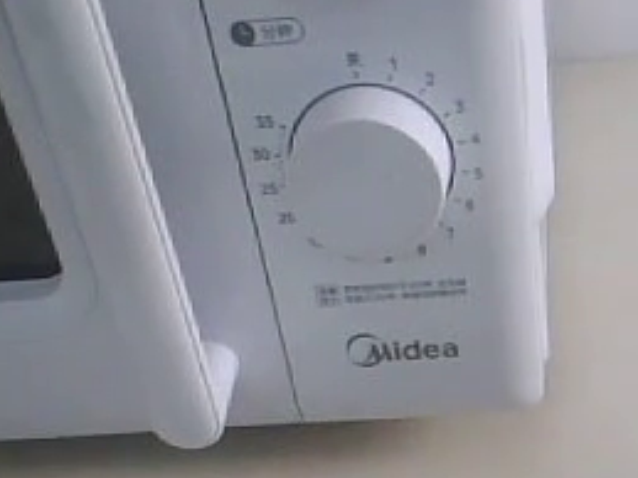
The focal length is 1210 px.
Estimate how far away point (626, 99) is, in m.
0.652
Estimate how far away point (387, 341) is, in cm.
38.7
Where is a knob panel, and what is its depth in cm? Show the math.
Pixel: (368, 176)
Opposite edges: (341, 255), (396, 91)
Size in the image = √((396 - 341)² + (255 - 91)²) = 173 px
Real size ≈ 5.1 cm
Distance from the camera = focal length · real size / size in the image = 1210 · 5.1 / 173 = 35.7 cm
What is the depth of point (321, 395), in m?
0.404
